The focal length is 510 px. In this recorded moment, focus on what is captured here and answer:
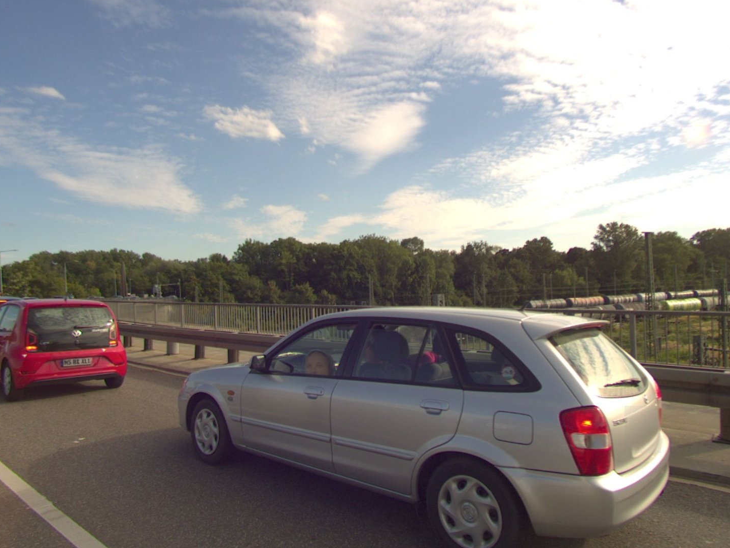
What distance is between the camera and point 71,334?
743cm

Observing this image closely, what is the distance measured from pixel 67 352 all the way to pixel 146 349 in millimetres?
5369

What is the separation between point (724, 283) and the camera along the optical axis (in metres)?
34.5

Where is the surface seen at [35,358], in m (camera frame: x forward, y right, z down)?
(6.99, -4.65, 1.16)

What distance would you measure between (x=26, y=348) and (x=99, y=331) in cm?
96

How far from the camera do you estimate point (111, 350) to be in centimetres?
780

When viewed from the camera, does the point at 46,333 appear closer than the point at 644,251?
Yes

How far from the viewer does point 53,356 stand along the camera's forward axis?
7121 millimetres

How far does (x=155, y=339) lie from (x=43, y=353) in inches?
171

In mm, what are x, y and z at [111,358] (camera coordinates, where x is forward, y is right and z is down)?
(7766, -3958, 1283)

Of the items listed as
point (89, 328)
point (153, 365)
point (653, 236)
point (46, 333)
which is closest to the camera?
point (46, 333)

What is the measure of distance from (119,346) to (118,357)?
0.17 metres

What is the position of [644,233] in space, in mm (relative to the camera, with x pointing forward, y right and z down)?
(54790, 29597, -4146)

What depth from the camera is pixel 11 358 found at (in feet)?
22.7

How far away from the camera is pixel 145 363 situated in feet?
35.9

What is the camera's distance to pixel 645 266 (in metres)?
55.5

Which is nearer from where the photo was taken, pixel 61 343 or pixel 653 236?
pixel 61 343

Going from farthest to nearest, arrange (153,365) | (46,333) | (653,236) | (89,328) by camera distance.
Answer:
1. (653,236)
2. (153,365)
3. (89,328)
4. (46,333)

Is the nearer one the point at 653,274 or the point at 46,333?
the point at 46,333

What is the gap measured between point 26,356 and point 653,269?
6004 centimetres

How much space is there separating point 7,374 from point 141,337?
15.9ft

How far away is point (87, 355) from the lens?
292 inches

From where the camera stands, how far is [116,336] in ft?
26.2
